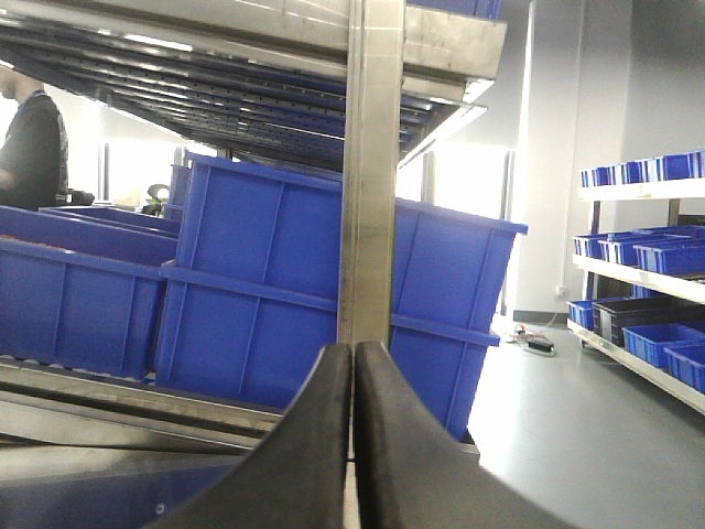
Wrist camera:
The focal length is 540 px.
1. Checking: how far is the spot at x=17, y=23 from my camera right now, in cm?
Measured from the camera, the spot at x=17, y=23 is 75.2 centimetres away.
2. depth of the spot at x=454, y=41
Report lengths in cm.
The camera sees the spot at x=454, y=41 at a depth of 61.7 centimetres.
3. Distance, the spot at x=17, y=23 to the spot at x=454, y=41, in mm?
distance from the spot at x=17, y=23 to the spot at x=454, y=41 is roughly 598 millimetres
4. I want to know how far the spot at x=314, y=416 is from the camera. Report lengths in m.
The spot at x=314, y=416 lies at roughly 0.085 metres from the camera.
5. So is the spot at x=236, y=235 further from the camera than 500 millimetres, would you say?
yes
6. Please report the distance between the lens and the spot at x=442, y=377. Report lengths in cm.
In camera coordinates, the spot at x=442, y=377 has a depth of 75.3 centimetres.
